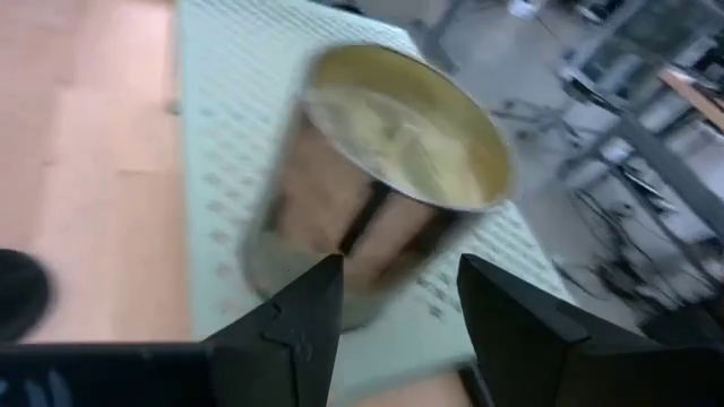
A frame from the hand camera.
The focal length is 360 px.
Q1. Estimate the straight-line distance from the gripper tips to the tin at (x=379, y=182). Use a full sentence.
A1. The gap from the gripper tips to the tin at (x=379, y=182) is around 0.032 meters.

